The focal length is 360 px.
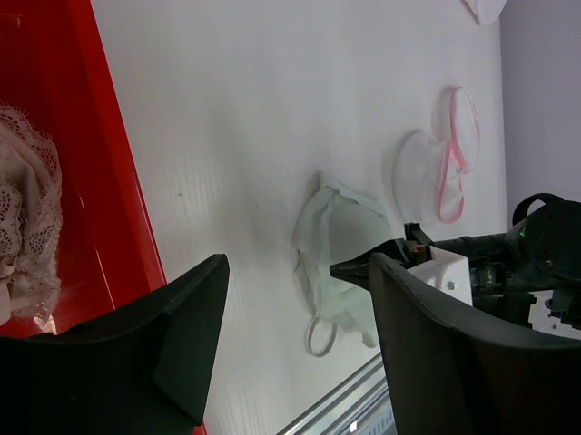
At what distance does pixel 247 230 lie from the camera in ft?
1.25

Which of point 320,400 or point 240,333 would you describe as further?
point 320,400

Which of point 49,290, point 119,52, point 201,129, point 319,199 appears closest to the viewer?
point 49,290

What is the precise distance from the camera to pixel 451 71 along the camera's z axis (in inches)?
26.00

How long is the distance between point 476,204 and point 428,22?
0.38 metres

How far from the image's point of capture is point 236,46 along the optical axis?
35.8cm

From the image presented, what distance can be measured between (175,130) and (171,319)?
27.0cm

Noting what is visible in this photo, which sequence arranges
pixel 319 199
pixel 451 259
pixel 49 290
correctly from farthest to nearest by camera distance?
pixel 319 199, pixel 451 259, pixel 49 290

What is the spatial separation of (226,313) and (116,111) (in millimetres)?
225

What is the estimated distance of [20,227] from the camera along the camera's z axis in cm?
21.7

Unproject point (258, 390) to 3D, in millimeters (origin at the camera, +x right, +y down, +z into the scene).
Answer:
(-42, 195, 399)

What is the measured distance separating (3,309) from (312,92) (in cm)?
36.1

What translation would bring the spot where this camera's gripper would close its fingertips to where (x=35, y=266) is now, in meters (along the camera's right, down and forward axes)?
(-0.165, 0.012, 0.072)

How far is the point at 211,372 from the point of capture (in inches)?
4.84

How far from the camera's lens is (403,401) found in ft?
0.34

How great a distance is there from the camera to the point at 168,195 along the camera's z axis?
0.32m

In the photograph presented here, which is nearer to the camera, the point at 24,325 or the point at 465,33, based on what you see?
the point at 24,325

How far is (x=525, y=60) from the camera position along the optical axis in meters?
0.81

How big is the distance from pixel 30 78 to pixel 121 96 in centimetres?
6.5

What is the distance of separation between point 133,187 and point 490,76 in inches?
32.62

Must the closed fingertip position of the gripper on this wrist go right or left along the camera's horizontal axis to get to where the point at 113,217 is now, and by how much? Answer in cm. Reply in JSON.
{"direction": "left", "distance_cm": 12.3}

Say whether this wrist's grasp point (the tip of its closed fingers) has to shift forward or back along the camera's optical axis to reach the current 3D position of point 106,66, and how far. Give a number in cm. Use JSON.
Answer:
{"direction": "forward", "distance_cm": 6.6}

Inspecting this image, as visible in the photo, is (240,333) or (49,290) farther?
(240,333)

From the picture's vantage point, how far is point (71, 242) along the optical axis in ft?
0.84

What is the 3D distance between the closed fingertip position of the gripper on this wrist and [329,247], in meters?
0.29

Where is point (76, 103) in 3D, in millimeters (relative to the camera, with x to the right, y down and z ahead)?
(-141, -74, 226)

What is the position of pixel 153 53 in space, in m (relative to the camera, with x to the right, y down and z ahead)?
(-0.123, -0.143, 0.306)
